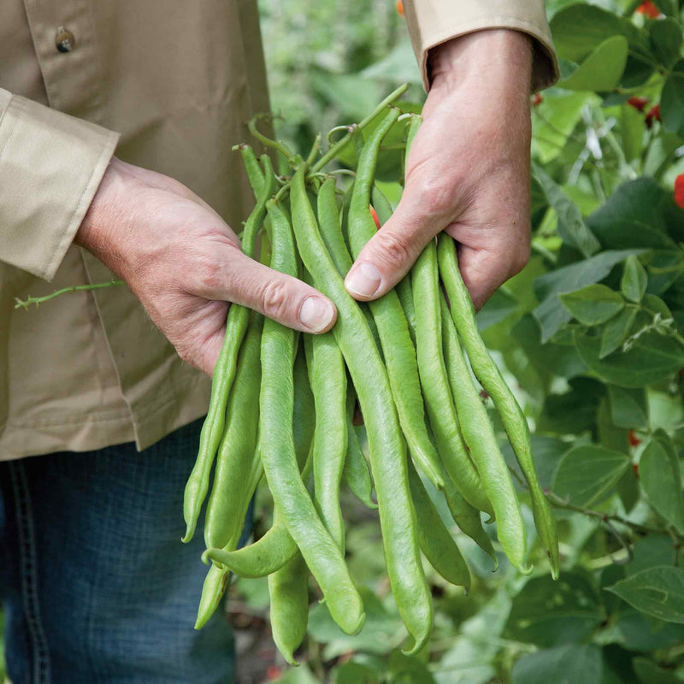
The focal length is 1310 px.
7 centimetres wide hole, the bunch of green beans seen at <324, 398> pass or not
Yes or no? No.
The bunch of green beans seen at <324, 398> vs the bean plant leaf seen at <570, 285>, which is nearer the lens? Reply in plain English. Of the bunch of green beans seen at <324, 398> and the bean plant leaf seen at <570, 285>, nearest the camera position is the bunch of green beans.
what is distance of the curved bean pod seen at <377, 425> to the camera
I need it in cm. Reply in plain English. The distance between the lens and the curved bean pod seen at <377, 425> is 68 centimetres.
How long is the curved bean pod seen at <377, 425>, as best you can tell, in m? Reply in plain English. Lengthwise, the curved bean pod seen at <377, 425> comes in at around 0.26 metres.
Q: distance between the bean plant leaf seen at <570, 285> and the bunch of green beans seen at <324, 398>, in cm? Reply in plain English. Measured in 3D, the distance from the bean plant leaf seen at <570, 285> to the bunch of green beans seen at <324, 398> is 25 centimetres.
